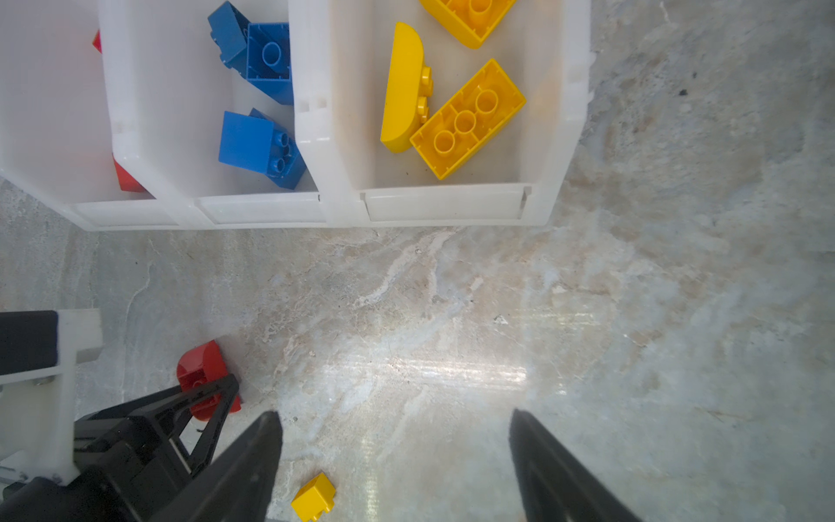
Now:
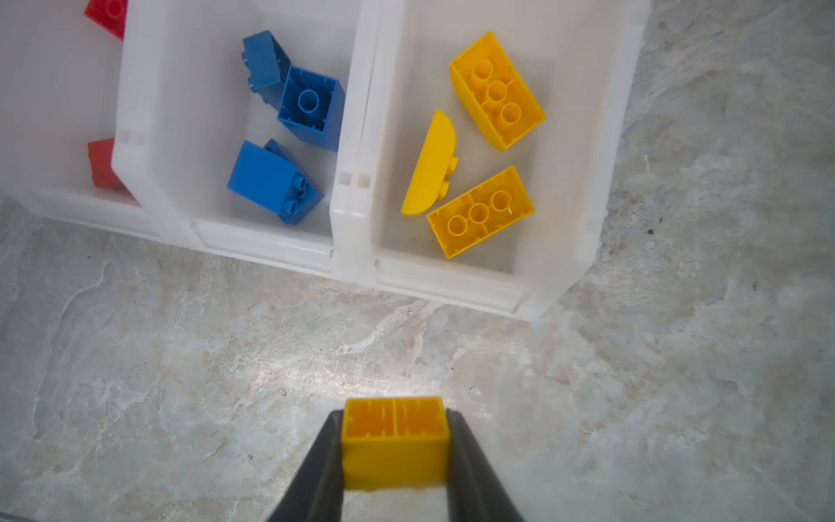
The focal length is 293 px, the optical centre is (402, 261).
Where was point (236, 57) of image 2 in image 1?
[208, 39]
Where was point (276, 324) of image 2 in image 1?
[295, 289]
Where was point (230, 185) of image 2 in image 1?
[220, 158]
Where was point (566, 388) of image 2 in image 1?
[606, 299]
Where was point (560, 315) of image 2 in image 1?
[585, 218]
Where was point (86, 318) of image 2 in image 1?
[144, 316]
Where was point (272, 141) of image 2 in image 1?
[254, 110]
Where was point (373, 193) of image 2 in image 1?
[336, 117]
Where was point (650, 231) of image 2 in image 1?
[682, 92]
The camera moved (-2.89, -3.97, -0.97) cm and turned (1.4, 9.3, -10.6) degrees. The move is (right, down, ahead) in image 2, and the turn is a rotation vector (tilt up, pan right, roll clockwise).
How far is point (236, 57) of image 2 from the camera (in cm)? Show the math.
In image 1: (208, 39)
Lens distortion: small, but non-square pixels can throw off triangulation
Depth ≈ 19.8 cm
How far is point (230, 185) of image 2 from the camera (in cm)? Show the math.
In image 1: (220, 158)
Lens distortion: small
Without the rotation = (220, 158) rotated by (-1.4, -9.3, 10.6) degrees = (174, 114)
Parallax in y = 114 - 185 = -71 px
Pixels from centre = 114 - 261 = -147 px
Depth = (focal length × move down - pixels from centre × move ahead) / parallax = (293 × (-3.97) - (-147) × (-0.97)) / (-71) = (-1163.21 - 142.59) / (-71) = -1305.8 / (-71) = 18.4 cm
